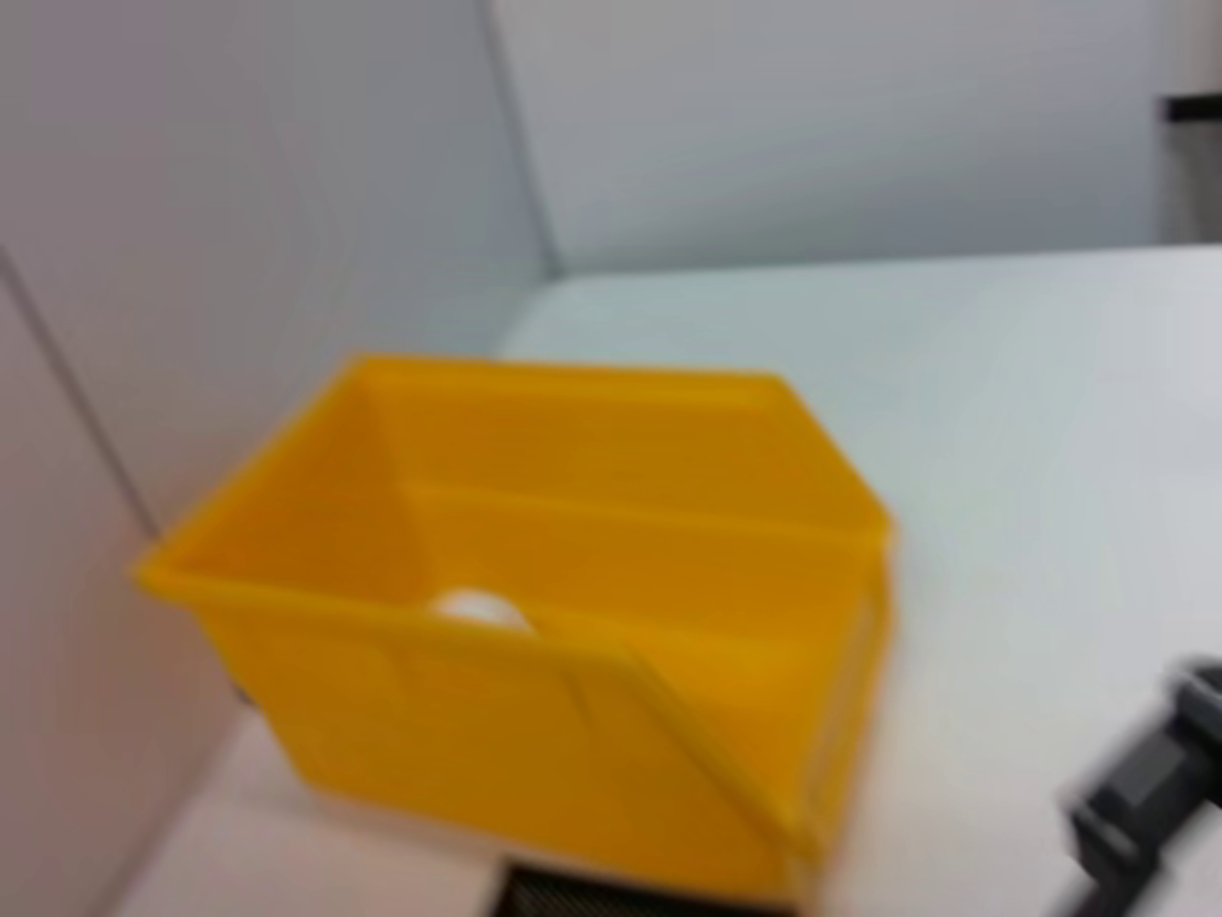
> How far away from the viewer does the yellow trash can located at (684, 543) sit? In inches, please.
18.1 inches
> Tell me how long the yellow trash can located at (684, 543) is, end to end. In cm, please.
24.4 centimeters
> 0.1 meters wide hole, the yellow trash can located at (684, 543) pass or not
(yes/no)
no
